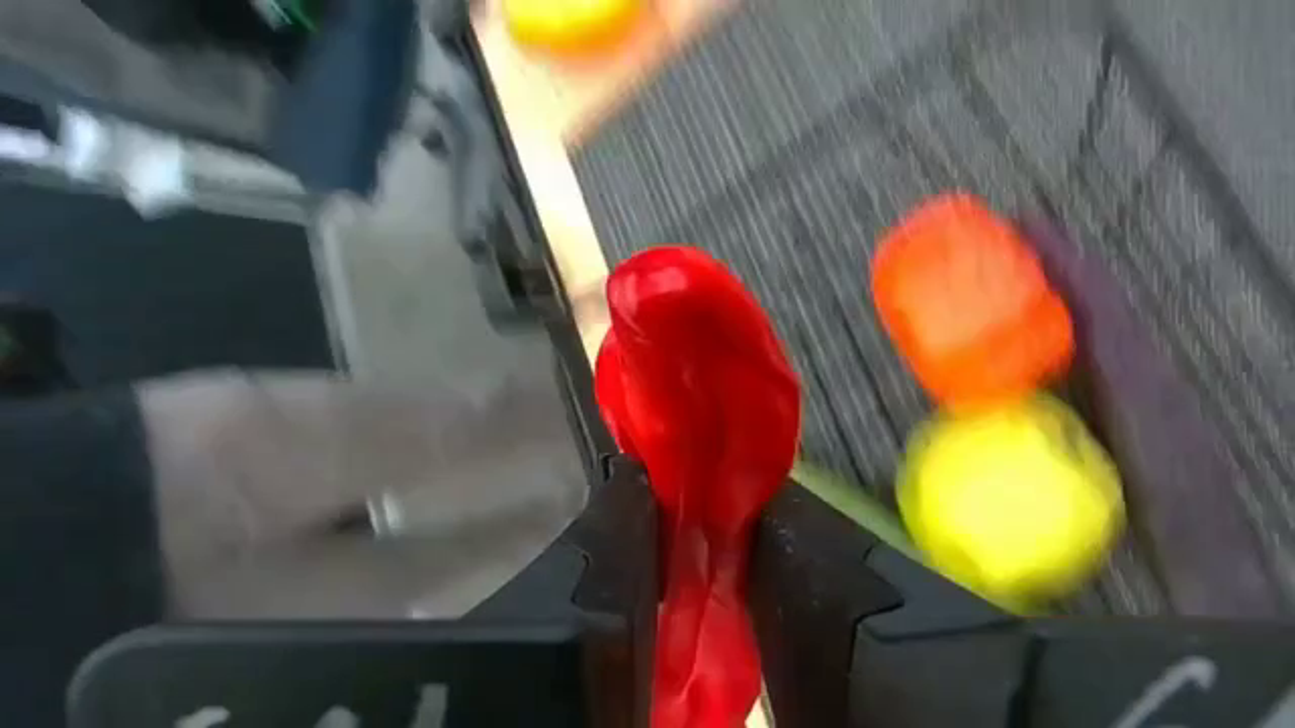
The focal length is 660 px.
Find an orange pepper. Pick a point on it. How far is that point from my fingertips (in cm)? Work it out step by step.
Where the fingertips would meet: at (704, 480), depth: about 10.9 cm
Orange pepper: at (974, 314), depth: about 22.6 cm
Forward = object depth - fingertip depth = 22.6 - 10.9 = 11.7 cm
Right of the fingertips: about 10.5 cm
Down from the fingertips: about -3.7 cm
Total distance = sqrt(forward^2 + right^2 + down^2) = sqrt(11.7^2 + 10.5^2 + (-3.7)^2) = 16.2 cm
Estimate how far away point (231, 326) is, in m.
2.021
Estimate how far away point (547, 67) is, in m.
0.468
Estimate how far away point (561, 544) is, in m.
0.073
